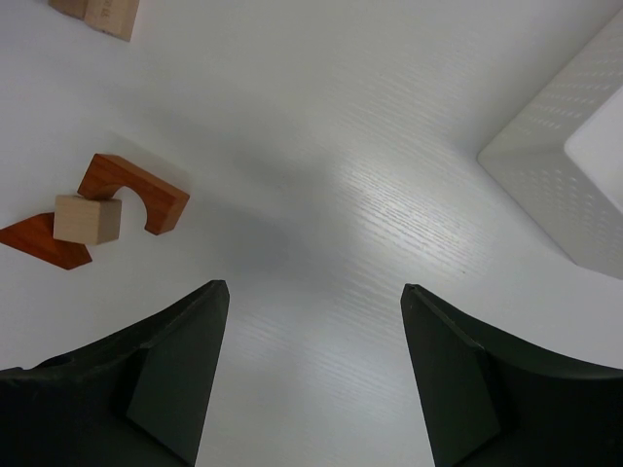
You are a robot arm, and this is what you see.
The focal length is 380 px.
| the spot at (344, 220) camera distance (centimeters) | 27.9 |
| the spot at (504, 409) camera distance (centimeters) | 6.9 |
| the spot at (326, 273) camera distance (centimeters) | 28.4 |
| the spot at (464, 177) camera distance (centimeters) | 27.4 |
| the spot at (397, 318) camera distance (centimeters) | 28.9 |
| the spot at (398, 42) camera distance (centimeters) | 26.1 |
